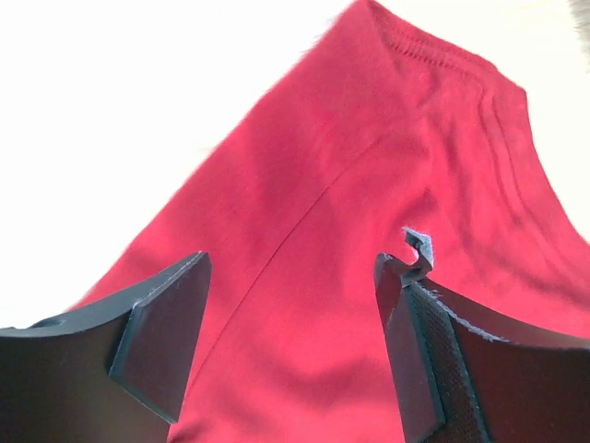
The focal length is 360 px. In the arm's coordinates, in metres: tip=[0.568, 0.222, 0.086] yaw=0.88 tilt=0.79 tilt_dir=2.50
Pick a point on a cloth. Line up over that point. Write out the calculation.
Cloth: at (392, 131)
Where the gripper would land: (295, 244)
Offset right in the image ~ 0.051 m
Offset up in the image ~ 0.063 m
Image right, in the arm's axes = (cos(yaw), sin(yaw)) = (cos(0.88), sin(0.88)) = (0.637, 0.771)
Image up, in the arm's axes = (-sin(yaw), cos(yaw)) = (-0.771, 0.637)
Move = offset right * image right + offset up * image up = 0.051 * (0.637, 0.771) + 0.063 * (-0.771, 0.637) = (-0.016, 0.079) m
New position = tip + move = (0.568, 0.222) + (-0.016, 0.079) = (0.552, 0.301) m
Distance to move = sqrt((-0.016)**2 + 0.079**2) = 0.081 m
Lined up before the move (within 0.02 m)? 0.081 >= 0.02, so no
